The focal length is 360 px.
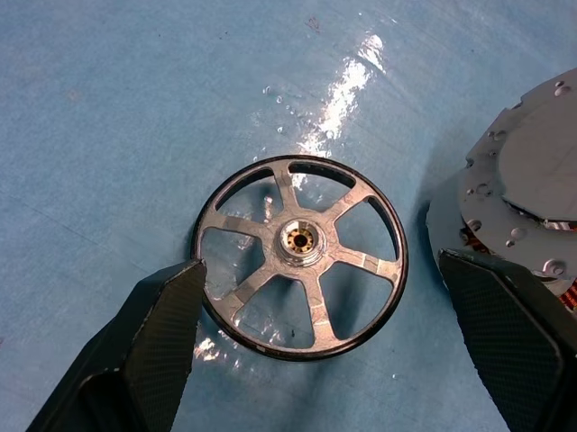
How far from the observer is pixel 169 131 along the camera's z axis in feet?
0.521

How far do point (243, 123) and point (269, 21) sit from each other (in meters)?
0.072

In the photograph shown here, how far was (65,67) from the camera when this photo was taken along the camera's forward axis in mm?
153

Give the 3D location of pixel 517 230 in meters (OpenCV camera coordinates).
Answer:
(0.083, 0.005, 0.127)

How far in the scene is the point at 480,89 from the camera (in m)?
0.241

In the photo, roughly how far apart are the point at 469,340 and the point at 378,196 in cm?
7.0

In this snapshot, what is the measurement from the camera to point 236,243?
0.497 feet

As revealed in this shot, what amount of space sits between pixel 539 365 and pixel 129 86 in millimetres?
175

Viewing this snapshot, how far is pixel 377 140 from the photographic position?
7.74 inches

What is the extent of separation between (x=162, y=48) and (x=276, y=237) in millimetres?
116

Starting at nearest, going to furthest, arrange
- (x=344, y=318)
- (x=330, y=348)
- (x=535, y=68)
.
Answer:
(x=330, y=348), (x=344, y=318), (x=535, y=68)

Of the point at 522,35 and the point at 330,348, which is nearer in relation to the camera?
the point at 330,348

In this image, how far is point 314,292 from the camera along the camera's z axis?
0.409ft

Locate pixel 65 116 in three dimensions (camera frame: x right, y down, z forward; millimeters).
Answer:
(-93, -42, 146)

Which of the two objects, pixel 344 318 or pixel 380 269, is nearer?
pixel 380 269

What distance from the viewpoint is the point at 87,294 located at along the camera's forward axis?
128 mm

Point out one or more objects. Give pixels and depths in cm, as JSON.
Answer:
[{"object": "rotor", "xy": [299, 257], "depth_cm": 12.7}]

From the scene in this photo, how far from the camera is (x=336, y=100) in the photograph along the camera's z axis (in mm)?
197
